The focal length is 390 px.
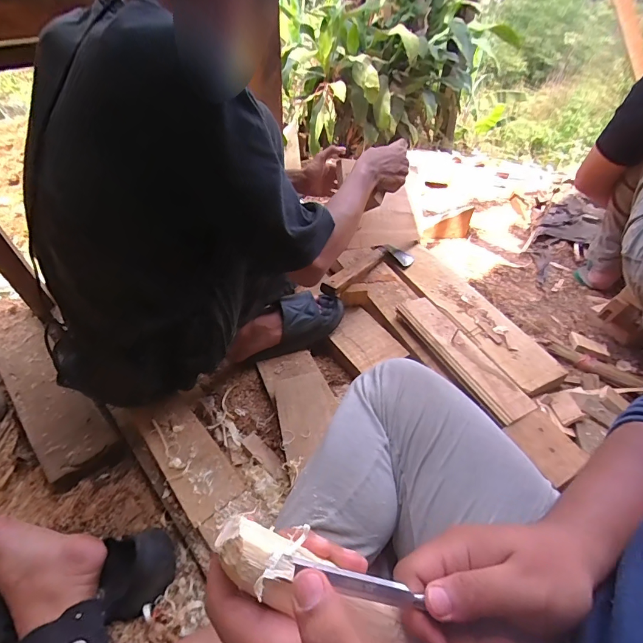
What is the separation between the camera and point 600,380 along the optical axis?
813 mm

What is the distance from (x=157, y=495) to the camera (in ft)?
2.19

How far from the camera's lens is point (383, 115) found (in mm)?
1744

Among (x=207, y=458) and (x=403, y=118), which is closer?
(x=207, y=458)

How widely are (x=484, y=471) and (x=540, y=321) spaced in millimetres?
590

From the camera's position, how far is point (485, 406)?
687mm

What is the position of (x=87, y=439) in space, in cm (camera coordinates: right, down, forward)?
(-43.4, 21.8, 71.5)

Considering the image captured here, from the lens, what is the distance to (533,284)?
105.0 cm

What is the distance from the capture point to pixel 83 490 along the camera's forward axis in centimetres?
67.9

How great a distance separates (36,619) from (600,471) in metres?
0.70

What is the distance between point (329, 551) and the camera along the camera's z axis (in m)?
0.25

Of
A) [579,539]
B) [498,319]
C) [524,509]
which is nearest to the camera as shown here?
[579,539]

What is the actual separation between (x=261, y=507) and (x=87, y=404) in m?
0.42

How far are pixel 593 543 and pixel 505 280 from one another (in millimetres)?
885

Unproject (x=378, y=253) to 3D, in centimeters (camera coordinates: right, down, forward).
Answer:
(14.9, -17.9, 101.0)

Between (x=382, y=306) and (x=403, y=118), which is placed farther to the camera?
(x=403, y=118)

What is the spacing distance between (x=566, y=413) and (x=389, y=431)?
1.331 ft

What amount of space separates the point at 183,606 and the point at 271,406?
344mm

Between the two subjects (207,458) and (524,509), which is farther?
(207,458)

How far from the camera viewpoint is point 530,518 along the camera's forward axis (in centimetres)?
46.4

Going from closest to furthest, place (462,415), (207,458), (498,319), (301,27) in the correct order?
1. (462,415)
2. (207,458)
3. (498,319)
4. (301,27)

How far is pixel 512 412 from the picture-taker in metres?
0.67

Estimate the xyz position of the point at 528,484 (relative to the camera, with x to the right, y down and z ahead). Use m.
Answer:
(0.268, 0.211, 0.499)
